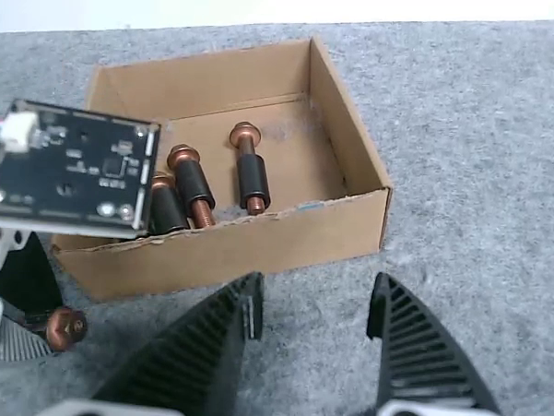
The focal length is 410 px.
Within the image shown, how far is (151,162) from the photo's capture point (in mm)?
135

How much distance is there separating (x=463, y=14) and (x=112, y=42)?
1.147 feet

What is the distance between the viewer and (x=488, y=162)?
0.272 m

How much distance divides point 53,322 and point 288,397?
11.1 centimetres

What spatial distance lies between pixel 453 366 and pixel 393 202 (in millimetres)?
176

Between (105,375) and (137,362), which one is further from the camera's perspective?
(105,375)

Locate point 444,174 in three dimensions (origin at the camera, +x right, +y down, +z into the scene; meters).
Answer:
(0.109, -0.022, 0.267)

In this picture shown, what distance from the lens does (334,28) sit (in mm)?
416

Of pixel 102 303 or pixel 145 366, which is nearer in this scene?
pixel 145 366

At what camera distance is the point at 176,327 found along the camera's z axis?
0.099 meters

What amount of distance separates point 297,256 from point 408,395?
0.141 m

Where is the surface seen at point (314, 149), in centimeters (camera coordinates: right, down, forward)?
(2.6, -4.1, 28.9)

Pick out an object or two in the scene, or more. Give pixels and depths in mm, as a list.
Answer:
- short black sleeve (253, 175): 255 mm

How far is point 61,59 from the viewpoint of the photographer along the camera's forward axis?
41.0 cm

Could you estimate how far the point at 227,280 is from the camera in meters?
0.225

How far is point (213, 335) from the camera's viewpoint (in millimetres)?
100

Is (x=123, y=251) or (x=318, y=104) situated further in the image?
(x=318, y=104)

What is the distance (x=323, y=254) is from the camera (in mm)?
221
